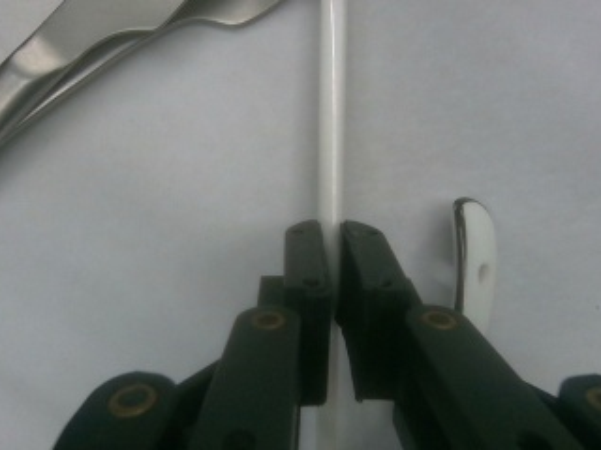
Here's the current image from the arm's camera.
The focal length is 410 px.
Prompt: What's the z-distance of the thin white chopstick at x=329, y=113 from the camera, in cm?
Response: 11.6 cm

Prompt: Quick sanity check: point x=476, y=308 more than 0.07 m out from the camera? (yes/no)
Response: yes

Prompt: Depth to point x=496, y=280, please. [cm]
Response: 11.9 cm

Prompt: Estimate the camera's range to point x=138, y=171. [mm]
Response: 118 mm

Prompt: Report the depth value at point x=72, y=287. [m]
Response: 0.120 m

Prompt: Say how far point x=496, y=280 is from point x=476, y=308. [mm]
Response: 11 mm

